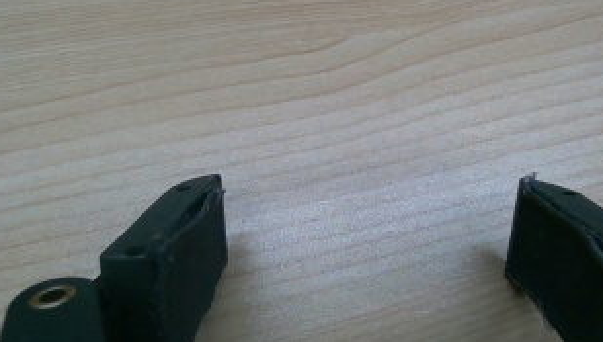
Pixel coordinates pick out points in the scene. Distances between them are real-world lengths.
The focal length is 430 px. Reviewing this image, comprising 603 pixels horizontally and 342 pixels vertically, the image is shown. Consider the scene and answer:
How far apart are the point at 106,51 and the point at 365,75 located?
0.089 meters

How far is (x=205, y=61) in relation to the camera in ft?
0.479

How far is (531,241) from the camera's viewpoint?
0.273ft

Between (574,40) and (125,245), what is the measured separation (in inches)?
6.27

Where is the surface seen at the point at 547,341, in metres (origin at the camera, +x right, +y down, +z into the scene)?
(0.062, 0.043, 0.101)

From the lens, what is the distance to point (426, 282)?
110 mm

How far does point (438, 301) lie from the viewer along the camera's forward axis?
107 millimetres

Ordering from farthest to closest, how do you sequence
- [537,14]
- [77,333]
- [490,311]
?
[537,14], [490,311], [77,333]

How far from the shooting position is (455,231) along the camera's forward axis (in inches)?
4.56

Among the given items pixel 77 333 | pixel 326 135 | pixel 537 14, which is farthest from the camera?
pixel 537 14

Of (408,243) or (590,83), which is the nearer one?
(408,243)

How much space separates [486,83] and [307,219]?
7.7cm

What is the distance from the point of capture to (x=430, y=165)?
0.412 ft

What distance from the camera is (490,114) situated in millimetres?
133

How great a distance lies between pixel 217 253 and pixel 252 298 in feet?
0.084

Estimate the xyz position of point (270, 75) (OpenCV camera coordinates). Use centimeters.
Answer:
(-1.0, -3.2, 14.2)

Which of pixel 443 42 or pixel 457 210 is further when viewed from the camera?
pixel 443 42

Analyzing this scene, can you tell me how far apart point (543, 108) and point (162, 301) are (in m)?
0.127

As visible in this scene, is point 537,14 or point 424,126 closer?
point 424,126

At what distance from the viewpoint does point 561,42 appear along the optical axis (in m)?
0.146

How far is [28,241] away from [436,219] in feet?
0.368

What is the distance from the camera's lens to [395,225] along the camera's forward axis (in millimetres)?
117

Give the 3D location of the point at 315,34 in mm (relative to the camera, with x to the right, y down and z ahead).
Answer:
(5, -48, 150)
